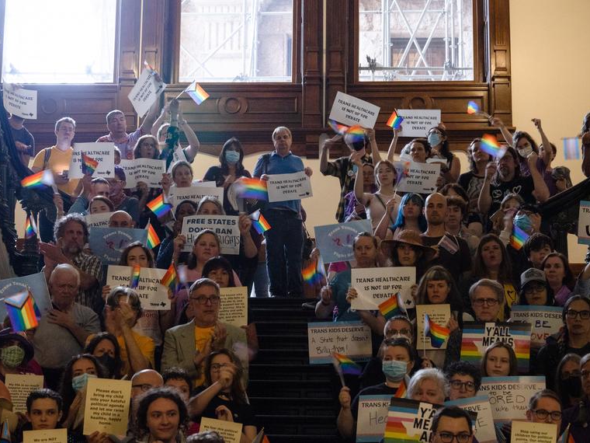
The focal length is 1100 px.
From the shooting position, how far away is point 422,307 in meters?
6.60

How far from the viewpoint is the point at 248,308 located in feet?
23.9

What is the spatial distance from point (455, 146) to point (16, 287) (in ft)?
23.9

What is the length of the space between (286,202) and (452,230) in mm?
1603

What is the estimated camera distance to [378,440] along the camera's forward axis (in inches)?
236

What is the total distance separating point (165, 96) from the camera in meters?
13.2

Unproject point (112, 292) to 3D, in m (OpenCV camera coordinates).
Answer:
(-1.11, 0.43, 6.63)

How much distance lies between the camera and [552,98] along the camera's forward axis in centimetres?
1304

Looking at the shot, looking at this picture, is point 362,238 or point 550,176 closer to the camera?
point 362,238

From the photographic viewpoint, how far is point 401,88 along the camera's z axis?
1319 cm

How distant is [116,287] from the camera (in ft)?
21.8

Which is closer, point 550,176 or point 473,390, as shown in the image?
point 473,390

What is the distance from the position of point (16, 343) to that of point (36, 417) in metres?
0.88

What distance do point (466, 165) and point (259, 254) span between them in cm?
479

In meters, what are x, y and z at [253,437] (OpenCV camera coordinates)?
(-0.22, 1.15, 5.84)

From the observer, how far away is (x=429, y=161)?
9.54m

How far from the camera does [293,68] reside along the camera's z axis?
43.9 ft

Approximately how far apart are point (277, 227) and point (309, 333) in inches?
80.9

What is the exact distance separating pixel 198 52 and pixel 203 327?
24.3ft

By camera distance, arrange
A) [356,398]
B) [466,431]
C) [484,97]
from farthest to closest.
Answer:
[484,97]
[356,398]
[466,431]

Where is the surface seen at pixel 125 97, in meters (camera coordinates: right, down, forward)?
(-2.05, -1.50, 13.24)

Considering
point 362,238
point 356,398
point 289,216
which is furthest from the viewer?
point 289,216

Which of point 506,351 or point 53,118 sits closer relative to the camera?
point 506,351
